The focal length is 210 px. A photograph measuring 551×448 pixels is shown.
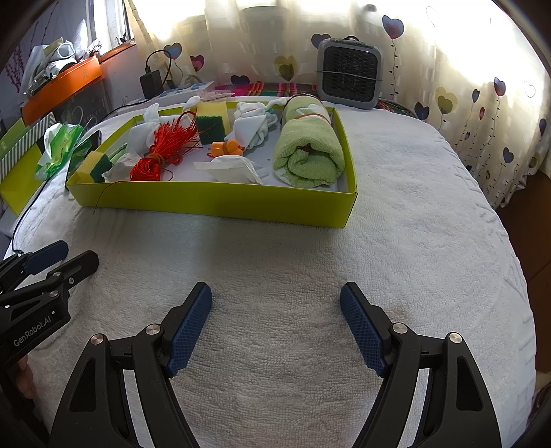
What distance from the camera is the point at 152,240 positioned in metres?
0.14

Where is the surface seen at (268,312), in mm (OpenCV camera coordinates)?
(-3, 45, 111)

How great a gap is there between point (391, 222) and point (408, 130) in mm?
212

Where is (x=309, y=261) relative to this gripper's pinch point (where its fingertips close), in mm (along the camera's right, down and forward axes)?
(21, -18, 1)

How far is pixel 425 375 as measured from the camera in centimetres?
7.8

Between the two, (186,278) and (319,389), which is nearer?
(319,389)

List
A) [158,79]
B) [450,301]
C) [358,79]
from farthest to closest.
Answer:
[158,79] → [358,79] → [450,301]

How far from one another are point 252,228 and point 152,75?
0.47 metres

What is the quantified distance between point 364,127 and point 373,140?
0.03 metres

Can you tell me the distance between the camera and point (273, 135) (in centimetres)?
21.3

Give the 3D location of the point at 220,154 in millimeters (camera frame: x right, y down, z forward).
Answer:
(-44, -63, 165)

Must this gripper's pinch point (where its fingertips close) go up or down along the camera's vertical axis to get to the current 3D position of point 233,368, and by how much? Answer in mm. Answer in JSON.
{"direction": "down", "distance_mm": 35}

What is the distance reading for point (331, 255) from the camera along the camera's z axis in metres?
0.13

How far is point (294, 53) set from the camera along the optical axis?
13.94 inches

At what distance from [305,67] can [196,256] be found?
1.579 feet

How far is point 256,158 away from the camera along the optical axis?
0.19 m

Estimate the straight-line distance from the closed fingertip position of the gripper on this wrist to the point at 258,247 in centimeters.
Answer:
2.9

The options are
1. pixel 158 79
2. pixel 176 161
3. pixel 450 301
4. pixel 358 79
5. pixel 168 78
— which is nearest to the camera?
pixel 450 301

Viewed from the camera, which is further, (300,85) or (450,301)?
(300,85)

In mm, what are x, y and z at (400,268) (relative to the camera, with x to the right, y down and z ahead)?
(86, 25, 124)

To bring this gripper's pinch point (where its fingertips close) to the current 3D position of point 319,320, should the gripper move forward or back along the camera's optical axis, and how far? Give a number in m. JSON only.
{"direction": "back", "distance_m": 0.022}

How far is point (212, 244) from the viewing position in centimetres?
13.9

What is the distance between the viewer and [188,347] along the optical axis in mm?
76

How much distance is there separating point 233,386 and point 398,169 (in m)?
0.24

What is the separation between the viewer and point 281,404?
0.262ft

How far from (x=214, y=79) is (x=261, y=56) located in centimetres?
13.5

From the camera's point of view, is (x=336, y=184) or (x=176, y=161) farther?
(x=176, y=161)
